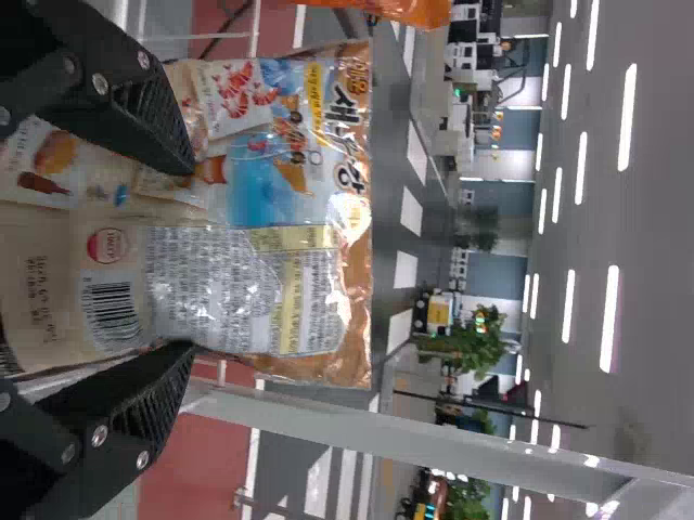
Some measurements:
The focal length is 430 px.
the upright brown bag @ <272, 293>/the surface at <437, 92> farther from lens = surface at <437, 92>
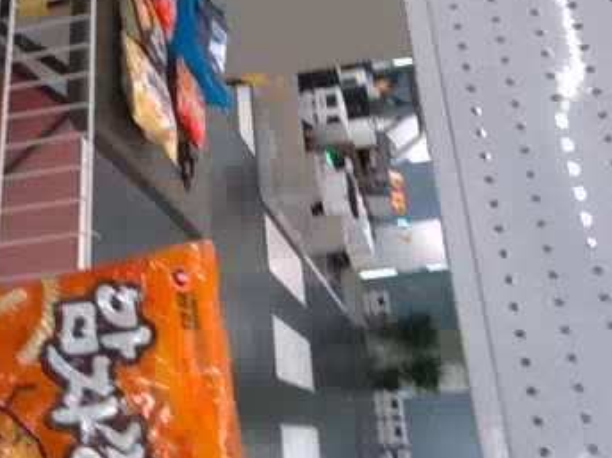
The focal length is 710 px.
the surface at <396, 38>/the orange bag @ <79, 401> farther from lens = surface at <396, 38>
